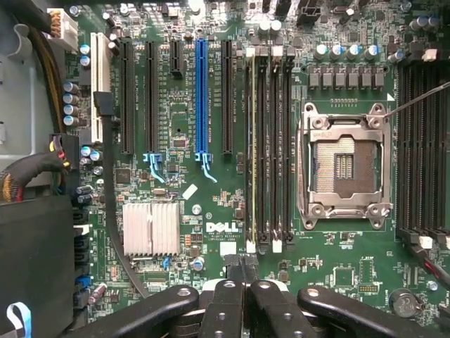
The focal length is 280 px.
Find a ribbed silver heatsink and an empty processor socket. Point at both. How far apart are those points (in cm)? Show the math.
Ribbed silver heatsink: pixel (150, 228), depth ≈ 22.3 cm
Empty processor socket: pixel (342, 165), depth ≈ 22.4 cm
Gap across the image ≈ 16.3 cm
Depth gap = 22.4 − 22.3 = 0.1 cm
Total distance = √(gap across the image² + depth gap²) = √(16.3² + 0.1²) = 16.3 cm
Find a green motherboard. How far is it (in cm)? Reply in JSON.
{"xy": [211, 197], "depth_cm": 23.0}
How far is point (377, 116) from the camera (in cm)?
22.1
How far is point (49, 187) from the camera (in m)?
0.212
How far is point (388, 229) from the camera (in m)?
0.228
